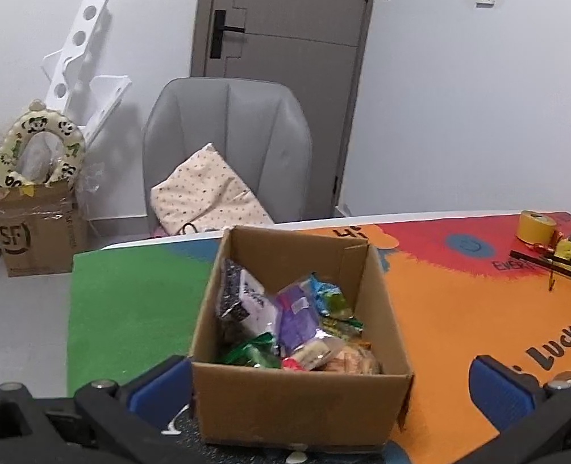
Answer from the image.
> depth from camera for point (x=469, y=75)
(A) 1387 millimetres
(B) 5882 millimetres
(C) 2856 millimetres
(A) 1387 millimetres
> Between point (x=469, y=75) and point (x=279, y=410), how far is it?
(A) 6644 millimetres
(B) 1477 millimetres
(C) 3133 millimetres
(B) 1477 millimetres
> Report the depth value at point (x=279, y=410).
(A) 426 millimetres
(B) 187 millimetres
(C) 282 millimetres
(C) 282 millimetres
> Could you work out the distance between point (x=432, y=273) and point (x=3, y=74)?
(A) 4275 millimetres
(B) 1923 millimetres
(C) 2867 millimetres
(B) 1923 millimetres
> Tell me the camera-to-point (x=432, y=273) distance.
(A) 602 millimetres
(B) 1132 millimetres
(A) 602 millimetres
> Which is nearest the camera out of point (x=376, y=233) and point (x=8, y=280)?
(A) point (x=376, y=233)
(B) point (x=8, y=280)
(A) point (x=376, y=233)
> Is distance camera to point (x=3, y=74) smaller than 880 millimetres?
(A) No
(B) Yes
(A) No
